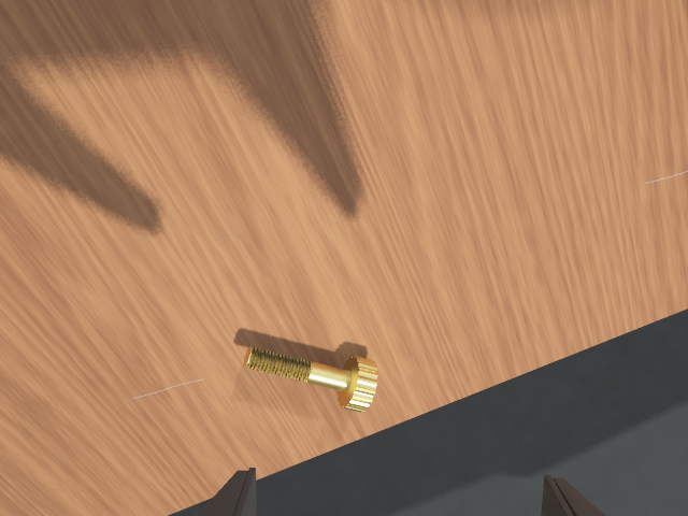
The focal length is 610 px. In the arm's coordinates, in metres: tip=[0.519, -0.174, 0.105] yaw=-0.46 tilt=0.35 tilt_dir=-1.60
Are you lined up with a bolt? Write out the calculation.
Bolt: pixel (345, 380)
Spot straight below the gripper: (342, 267)
Gap right in the picture ≈ -0.001 m
Gap up in the picture ≈ -0.039 m
Picture right, in the arm's axes = (cos(yaw), sin(yaw)) = (cos(-0.46), sin(-0.46)) = (0.896, -0.444)
Picture up, in the arm's axes = (-sin(yaw), cos(yaw)) = (0.444, 0.896)
Move = gap right × picture right + gap up × picture up = -0.001 × (0.896, -0.444) + (-0.039) × (0.444, 0.896) = (-0.018, -0.035) m
New position = tip + move = (0.519, -0.174) + (-0.018, -0.035) = (0.501, -0.209) m
Distance to move = √((-0.018)² + (-0.035)²) = 0.039 m
Lined up (within 0.02 m)? 0.039 ≥ 0.02, so no
